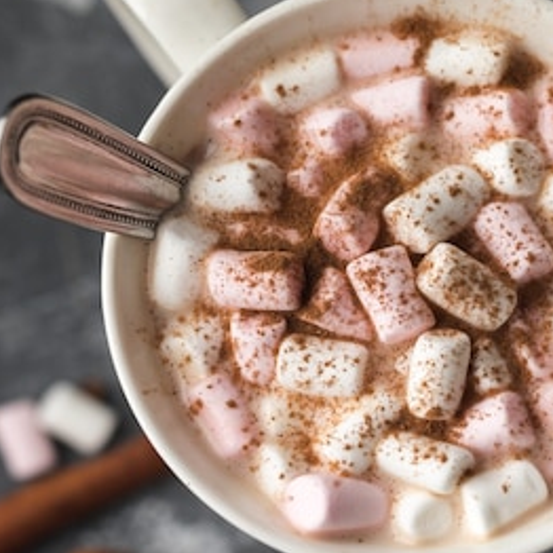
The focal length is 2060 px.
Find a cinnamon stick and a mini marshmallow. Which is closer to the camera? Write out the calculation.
Cinnamon stick: pixel (32, 518), depth: about 41.1 cm
Mini marshmallow: pixel (435, 207), depth: about 30.7 cm
Comparison: 30.7 < 41.1
Closer: mini marshmallow
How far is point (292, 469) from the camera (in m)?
0.311
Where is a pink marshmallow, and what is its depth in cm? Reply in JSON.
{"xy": [334, 505], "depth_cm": 30.5}
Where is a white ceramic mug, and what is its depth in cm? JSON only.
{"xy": [229, 55], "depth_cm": 31.1}
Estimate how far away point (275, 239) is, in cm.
31.2
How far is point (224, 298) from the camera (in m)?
0.308
